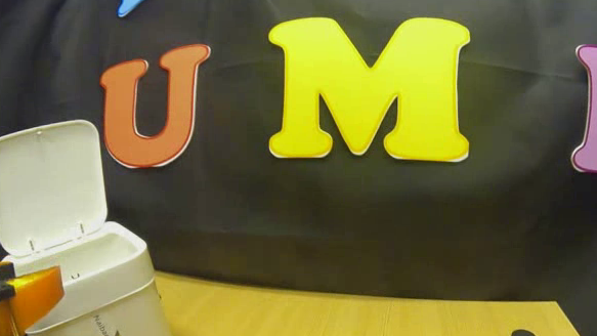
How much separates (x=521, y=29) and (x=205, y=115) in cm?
63.7

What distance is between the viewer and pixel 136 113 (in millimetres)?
719

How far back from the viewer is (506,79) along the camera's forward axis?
478 mm

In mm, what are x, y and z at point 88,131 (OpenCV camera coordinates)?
(-325, -86, 436)

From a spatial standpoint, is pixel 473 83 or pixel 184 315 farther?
pixel 184 315

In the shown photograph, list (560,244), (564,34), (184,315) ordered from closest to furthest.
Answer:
(564,34) → (560,244) → (184,315)

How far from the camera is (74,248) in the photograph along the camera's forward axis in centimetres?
40.3

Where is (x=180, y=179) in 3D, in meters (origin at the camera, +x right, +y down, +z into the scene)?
(-0.256, 0.018, 0.690)

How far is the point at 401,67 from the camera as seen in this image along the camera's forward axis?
0.528 m

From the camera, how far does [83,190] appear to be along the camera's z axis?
1.413 ft

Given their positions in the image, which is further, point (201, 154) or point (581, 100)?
point (201, 154)

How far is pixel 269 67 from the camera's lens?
600 millimetres

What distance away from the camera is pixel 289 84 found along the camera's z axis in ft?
1.932

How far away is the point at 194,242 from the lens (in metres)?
0.711

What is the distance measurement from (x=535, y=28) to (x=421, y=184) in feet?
1.400

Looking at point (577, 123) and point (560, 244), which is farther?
point (560, 244)

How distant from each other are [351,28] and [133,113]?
525 millimetres

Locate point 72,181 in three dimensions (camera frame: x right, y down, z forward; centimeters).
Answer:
(-34.6, -0.2, 41.7)

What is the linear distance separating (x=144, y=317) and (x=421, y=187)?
488 millimetres

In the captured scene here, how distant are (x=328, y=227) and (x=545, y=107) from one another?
0.489 metres

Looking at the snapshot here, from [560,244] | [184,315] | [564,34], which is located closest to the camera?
[564,34]

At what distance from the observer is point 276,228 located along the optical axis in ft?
2.133

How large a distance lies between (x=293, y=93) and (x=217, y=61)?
0.195 metres
